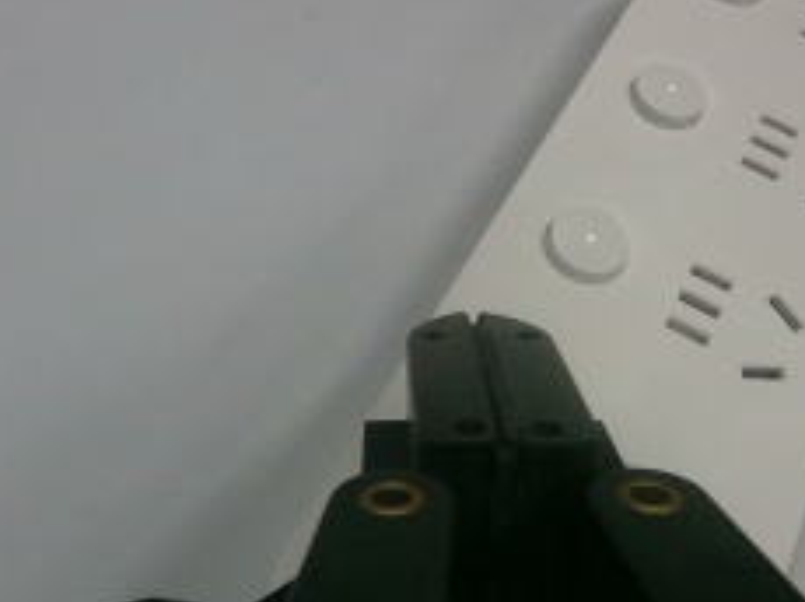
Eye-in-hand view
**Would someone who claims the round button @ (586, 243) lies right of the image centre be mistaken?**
no

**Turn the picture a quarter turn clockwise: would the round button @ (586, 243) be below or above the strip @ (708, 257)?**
above

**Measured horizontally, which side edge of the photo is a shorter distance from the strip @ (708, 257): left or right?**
right

